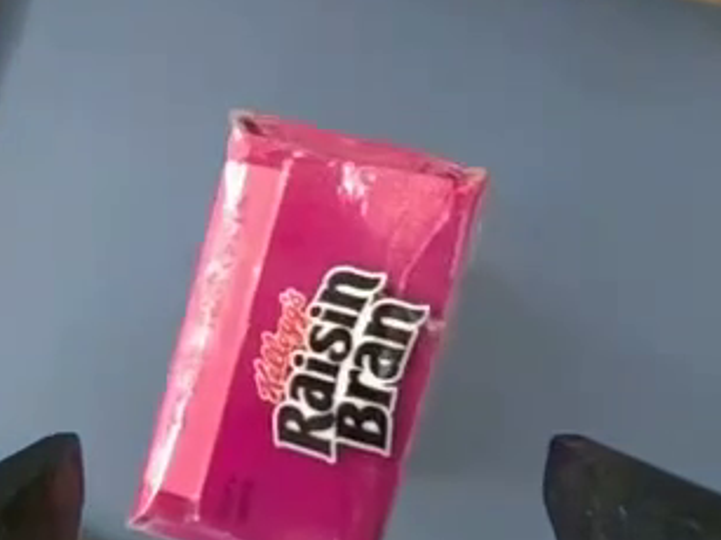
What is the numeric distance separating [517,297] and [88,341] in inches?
5.65

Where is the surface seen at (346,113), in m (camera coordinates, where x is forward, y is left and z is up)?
(0.254, 0.006, 0.050)

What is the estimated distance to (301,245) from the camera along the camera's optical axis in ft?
0.403

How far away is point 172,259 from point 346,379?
0.492ft

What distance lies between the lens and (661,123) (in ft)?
0.808

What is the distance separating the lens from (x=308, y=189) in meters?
0.124

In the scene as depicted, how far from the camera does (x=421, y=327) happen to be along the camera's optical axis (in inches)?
4.71

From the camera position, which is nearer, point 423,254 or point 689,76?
point 423,254

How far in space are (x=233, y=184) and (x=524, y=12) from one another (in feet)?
0.522

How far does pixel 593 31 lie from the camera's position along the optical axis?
25.0 cm

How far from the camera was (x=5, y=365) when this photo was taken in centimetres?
25.5

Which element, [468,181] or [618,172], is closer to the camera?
[468,181]

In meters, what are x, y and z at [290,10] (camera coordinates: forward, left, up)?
(0.257, 0.024, 0.085)

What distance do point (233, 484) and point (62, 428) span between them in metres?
0.160

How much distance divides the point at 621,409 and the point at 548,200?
67mm

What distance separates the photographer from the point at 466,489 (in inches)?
9.52

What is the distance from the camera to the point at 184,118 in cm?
25.7

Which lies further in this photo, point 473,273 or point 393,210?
point 473,273

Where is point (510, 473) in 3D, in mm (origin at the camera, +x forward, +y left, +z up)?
(241, -46, -63)

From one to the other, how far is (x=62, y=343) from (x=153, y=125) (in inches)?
3.24

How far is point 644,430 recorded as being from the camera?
0.786ft
